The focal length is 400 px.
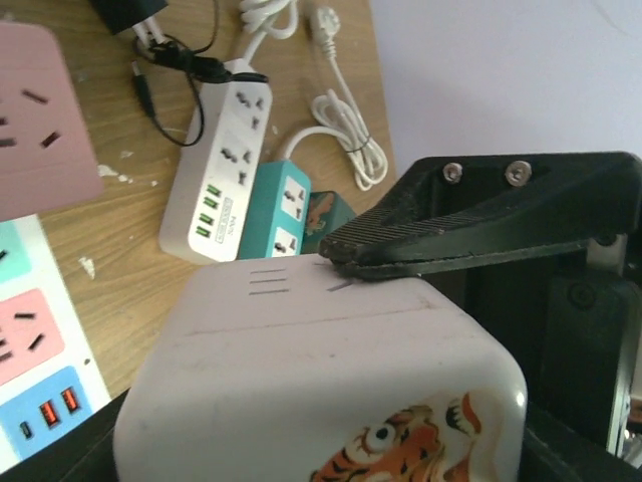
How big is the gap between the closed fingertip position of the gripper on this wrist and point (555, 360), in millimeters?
78

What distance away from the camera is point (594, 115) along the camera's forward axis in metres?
0.584

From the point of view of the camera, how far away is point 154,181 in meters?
0.272

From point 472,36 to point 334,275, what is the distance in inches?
26.40

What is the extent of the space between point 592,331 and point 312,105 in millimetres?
387

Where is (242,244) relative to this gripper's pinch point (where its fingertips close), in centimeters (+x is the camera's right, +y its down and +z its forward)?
(-6.8, -3.5, 24.9)

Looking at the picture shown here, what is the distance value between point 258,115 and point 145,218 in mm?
125

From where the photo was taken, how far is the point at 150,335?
267 mm

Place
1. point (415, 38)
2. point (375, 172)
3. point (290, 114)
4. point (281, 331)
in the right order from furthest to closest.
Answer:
point (415, 38), point (375, 172), point (290, 114), point (281, 331)

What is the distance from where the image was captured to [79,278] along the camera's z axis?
22.7 cm

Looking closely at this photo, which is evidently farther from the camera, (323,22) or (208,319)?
(323,22)

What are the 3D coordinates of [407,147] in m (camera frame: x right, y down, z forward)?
(0.162, -0.180, 0.724)

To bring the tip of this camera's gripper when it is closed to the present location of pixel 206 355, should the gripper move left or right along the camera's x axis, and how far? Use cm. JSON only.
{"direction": "left", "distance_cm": 1.7}

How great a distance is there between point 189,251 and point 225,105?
4.35 inches

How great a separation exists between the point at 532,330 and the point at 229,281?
101mm

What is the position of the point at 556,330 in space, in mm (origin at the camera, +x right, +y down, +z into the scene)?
(73, 26, 121)

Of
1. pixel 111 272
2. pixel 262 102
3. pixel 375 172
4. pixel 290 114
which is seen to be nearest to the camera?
pixel 111 272

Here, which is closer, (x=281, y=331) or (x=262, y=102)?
(x=281, y=331)

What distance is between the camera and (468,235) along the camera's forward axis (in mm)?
84

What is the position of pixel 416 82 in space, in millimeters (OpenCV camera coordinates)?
(168, -280, 675)

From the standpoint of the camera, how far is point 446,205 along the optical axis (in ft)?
0.437

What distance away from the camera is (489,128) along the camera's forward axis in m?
0.653

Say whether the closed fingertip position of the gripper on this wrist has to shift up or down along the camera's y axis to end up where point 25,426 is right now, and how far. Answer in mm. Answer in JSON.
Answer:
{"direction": "down", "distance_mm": 47}

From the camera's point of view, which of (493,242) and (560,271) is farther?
(560,271)

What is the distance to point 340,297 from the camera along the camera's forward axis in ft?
0.239

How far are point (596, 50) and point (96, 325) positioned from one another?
698 mm

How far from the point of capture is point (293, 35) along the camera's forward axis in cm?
42.2
